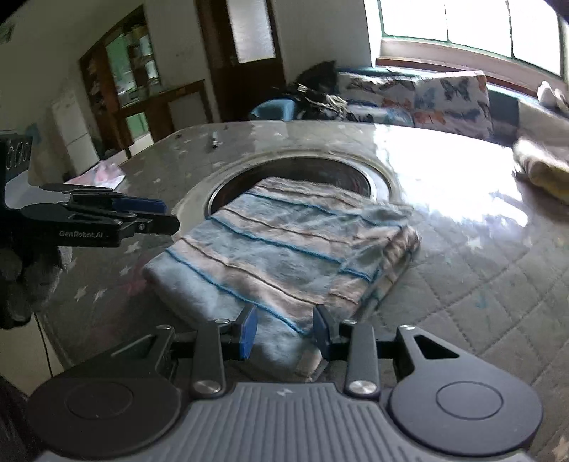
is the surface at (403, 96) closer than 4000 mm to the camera yes
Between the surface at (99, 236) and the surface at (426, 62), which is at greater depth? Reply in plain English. The surface at (426, 62) is deeper.
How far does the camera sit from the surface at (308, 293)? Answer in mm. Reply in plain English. 192 mm or so.
